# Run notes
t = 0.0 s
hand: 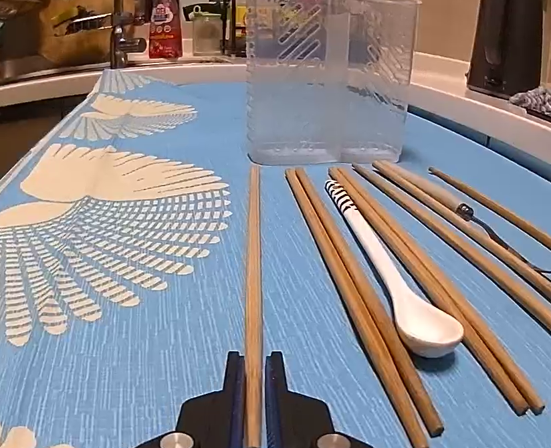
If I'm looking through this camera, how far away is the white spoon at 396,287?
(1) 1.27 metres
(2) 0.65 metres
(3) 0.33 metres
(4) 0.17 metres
(4)
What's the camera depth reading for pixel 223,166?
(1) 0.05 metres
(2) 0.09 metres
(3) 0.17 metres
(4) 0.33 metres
(4)
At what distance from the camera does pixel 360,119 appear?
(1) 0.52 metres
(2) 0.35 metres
(2)
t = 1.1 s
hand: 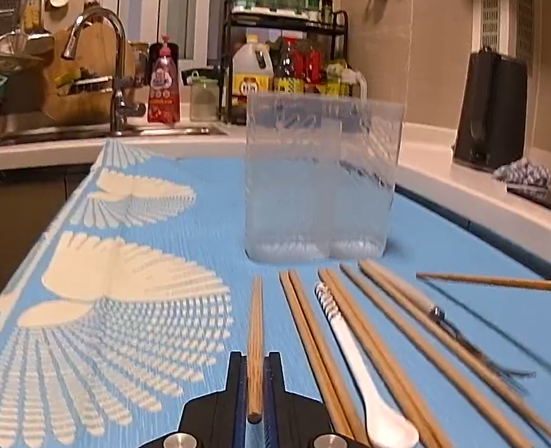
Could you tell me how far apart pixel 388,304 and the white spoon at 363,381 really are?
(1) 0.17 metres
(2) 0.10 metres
(2)
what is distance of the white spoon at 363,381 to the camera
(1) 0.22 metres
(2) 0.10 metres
(1)
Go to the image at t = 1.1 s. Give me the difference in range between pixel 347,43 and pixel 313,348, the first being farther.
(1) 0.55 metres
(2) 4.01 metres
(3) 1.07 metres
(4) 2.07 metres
(3)
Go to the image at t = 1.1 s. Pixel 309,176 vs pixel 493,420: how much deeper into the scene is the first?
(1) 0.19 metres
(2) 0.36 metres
(1)
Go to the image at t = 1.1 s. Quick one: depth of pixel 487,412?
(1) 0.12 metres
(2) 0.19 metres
(2)
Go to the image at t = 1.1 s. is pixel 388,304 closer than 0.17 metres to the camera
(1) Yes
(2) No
(2)
